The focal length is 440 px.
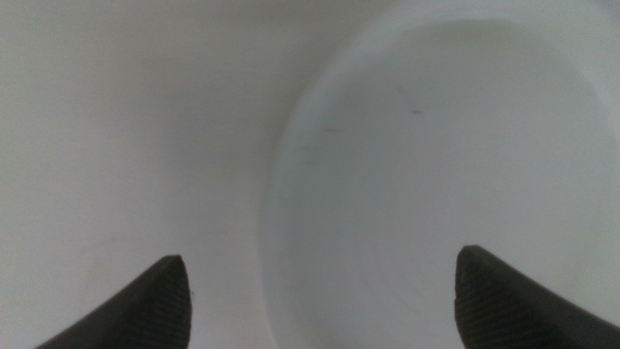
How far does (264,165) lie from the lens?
15.4 cm

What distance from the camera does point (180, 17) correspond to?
5.51 inches

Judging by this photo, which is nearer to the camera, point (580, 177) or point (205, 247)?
point (205, 247)

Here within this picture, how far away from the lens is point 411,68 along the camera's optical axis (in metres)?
0.16

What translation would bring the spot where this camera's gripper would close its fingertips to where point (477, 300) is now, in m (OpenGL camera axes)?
(0.036, 0.001, 0.013)

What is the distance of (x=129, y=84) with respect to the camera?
0.14 metres

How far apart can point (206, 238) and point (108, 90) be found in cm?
5.9

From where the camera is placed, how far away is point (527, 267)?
0.20 meters

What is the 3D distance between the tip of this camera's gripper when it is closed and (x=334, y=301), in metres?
0.05

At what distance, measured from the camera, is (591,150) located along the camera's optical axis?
19.4 cm

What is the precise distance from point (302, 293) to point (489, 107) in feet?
0.33

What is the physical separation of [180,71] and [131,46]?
0.02 metres

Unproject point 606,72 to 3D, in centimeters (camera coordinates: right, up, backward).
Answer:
(12.0, 4.1, -17.7)

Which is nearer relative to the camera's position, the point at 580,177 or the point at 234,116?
the point at 234,116

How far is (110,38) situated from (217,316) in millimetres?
104

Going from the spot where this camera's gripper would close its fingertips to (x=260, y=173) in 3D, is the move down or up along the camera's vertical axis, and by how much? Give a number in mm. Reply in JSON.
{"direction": "up", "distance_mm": 32}

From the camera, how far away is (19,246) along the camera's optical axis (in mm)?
148

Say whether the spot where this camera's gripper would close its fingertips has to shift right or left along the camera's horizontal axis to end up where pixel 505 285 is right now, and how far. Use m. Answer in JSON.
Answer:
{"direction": "right", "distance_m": 0.038}

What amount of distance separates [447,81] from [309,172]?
62 millimetres

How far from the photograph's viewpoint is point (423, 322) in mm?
183

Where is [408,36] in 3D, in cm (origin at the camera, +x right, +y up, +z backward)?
(3.6, 5.1, -16.1)

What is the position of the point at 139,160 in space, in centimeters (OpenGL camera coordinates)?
(-5.7, 0.5, -14.7)

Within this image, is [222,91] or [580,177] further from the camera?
[580,177]

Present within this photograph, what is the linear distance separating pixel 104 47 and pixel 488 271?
127 millimetres

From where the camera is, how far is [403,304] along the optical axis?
17.5 centimetres
